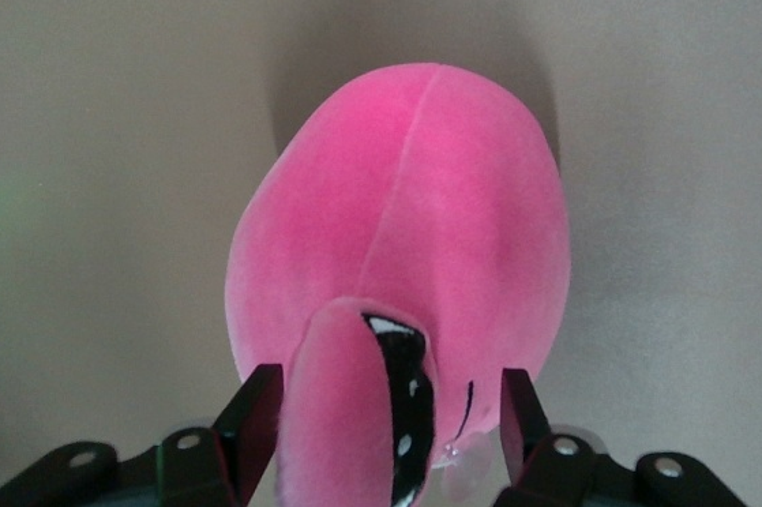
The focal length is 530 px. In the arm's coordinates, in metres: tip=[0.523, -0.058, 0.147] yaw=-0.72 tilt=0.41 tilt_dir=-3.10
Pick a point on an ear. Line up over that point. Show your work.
Ear: pixel (336, 417)
Spot straight below the gripper: (476, 245)
Offset right in the picture ≈ 0.005 m (measured parallel to the ground, though from here the point appears left of the landing spot)
Offset up in the picture ≈ 0.037 m (measured parallel to the ground, though from here the point appears below the landing spot)
Picture right, in the arm's axes = (cos(yaw), sin(yaw)) = (cos(-0.72), sin(-0.72)) = (0.752, -0.659)
Picture up, in the arm's axes = (-sin(yaw), cos(yaw)) = (0.659, 0.752)
Move = offset right × picture right + offset up × picture up = 0.005 × (0.752, -0.659) + 0.037 × (0.659, 0.752) = (0.028, 0.025) m
New position = tip + move = (0.523, -0.058) + (0.028, 0.025) = (0.551, -0.033) m
Length of the move = √(0.028² + 0.025²) = 0.038 m
Lined up to begin with (within 0.02 m)? 0.038 ≥ 0.02, so no
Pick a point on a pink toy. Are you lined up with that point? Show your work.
Pink toy: pixel (400, 265)
Spot straight below the gripper: (476, 245)
Offset right in the picture ≈ 0.003 m
Offset up in the picture ≈ 0.049 m (measured parallel to the ground, though from here the point appears below the landing spot)
Picture right, in the arm's axes = (cos(yaw), sin(yaw)) = (cos(-0.72), sin(-0.72)) = (0.752, -0.659)
Picture up, in the arm's axes = (-sin(yaw), cos(yaw)) = (0.659, 0.752)
Move = offset right × picture right + offset up × picture up = 0.003 × (0.752, -0.659) + 0.049 × (0.659, 0.752) = (0.035, 0.035) m
New position = tip + move = (0.523, -0.058) + (0.035, 0.035) = (0.558, -0.023) m
Length of the move = √(0.035² + 0.035²) = 0.049 m
Lined up (within 0.02 m)? 0.049 ≥ 0.02, so no
